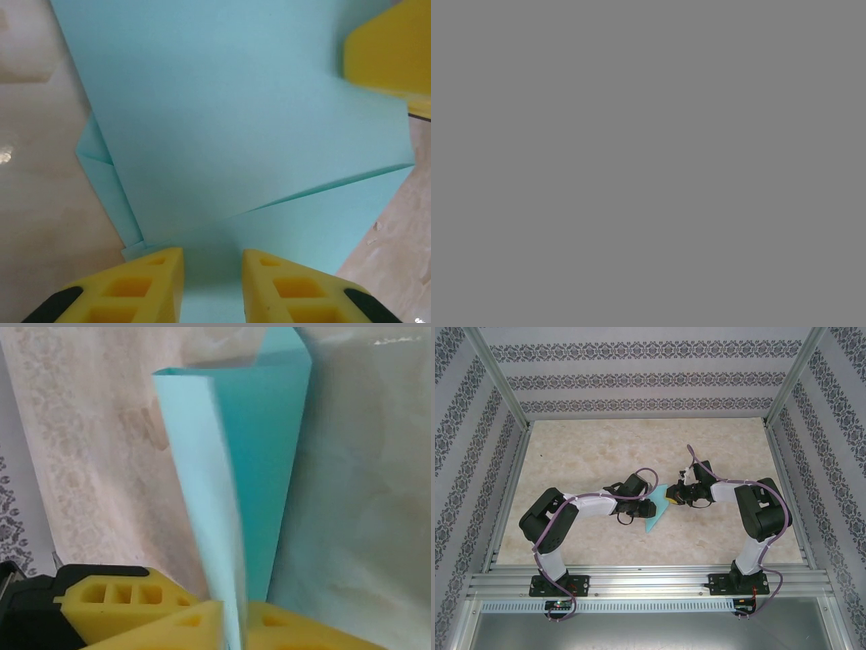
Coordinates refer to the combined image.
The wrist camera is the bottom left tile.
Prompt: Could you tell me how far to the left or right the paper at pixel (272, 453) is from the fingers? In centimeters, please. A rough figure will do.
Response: right by 1

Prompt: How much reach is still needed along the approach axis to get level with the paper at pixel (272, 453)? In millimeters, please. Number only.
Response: 36

